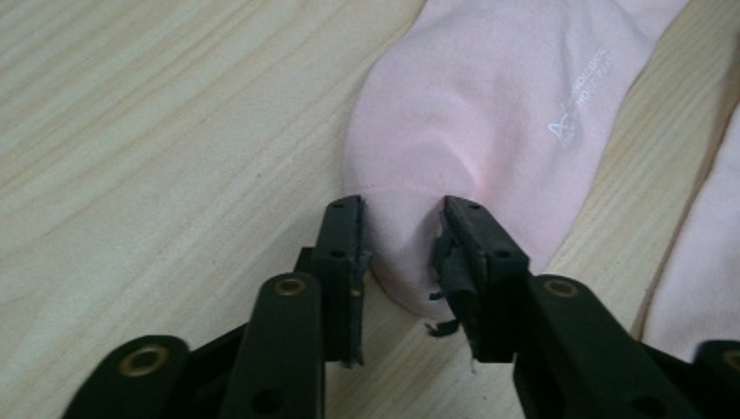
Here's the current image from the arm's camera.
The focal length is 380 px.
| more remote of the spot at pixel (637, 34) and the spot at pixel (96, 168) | The spot at pixel (637, 34). |
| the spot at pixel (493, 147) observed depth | 10.8 cm. |
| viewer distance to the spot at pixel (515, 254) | 7.2 cm. |
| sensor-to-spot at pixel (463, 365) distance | 11.1 cm. |
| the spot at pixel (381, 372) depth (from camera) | 10.9 cm. |
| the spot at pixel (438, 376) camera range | 11.0 cm. |
